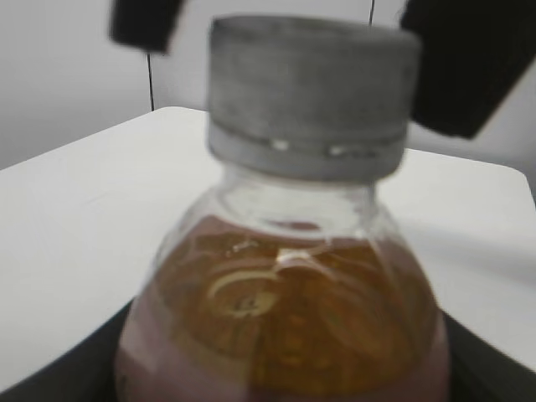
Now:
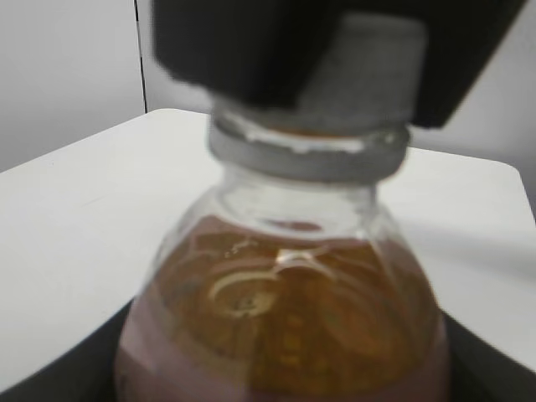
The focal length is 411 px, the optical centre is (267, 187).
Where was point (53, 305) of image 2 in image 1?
[53, 301]
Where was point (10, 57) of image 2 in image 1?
[17, 53]
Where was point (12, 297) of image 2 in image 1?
[13, 293]
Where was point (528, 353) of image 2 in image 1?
[531, 360]
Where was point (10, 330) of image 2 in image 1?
[10, 325]
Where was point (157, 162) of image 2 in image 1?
[161, 161]
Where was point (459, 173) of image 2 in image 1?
[464, 177]
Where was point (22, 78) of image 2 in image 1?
[28, 74]
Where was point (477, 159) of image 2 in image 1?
[483, 163]
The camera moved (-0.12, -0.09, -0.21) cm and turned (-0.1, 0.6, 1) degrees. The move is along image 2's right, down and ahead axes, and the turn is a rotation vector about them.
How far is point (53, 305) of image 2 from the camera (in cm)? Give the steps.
In image 1: (53, 301)
Lens distortion: small
Corrected for the turn = (53, 301) rotated by (0.1, -0.6, -1) degrees = (50, 305)
Disparity in x = 50 - 53 = -3 px, too small to triangulate
Depth ≈ 30.4 cm
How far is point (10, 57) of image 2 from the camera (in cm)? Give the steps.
In image 1: (17, 53)
Lens distortion: small
Corrected for the turn = (17, 53) rotated by (0.1, -0.6, -1) degrees = (9, 56)
Disparity in x = 9 - 10 = -1 px, too small to triangulate
Depth ≈ 56.5 cm
